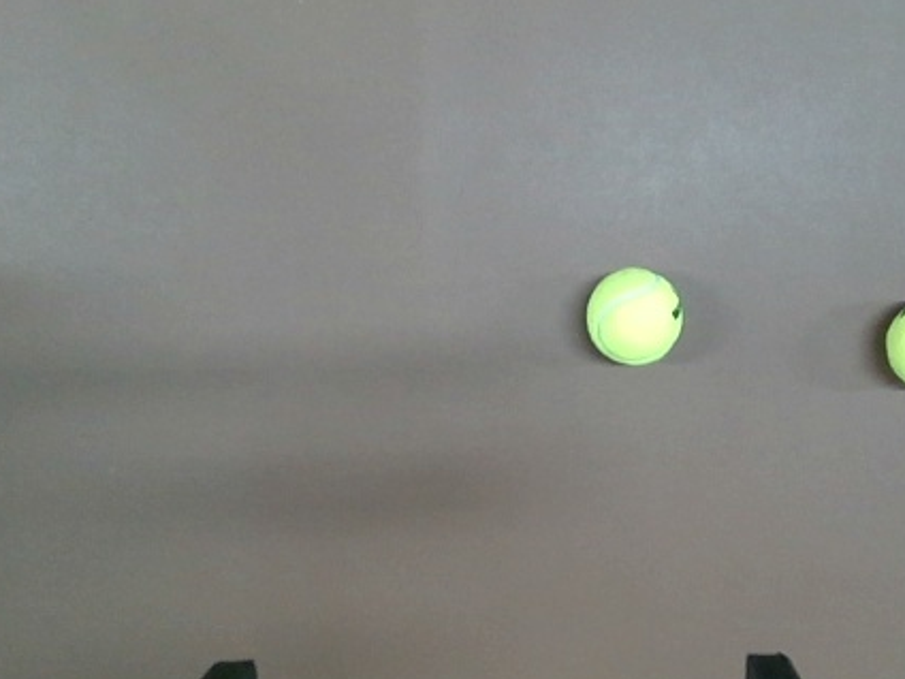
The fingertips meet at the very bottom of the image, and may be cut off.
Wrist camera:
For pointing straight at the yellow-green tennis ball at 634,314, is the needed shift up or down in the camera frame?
up
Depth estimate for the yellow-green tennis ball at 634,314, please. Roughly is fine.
around 55 centimeters
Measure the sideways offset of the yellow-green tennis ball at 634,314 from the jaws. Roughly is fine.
7 centimeters right
